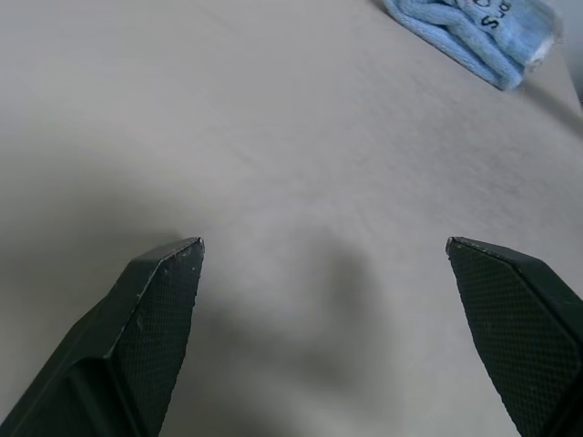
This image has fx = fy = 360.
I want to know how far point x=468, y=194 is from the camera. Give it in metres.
Approx. 0.194 metres

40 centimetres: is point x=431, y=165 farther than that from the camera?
No

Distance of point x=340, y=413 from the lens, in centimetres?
Approx. 10.1 centimetres

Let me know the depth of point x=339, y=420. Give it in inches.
Approx. 3.9 inches

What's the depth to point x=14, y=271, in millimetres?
Approx. 89 millimetres

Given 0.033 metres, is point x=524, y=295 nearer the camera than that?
No

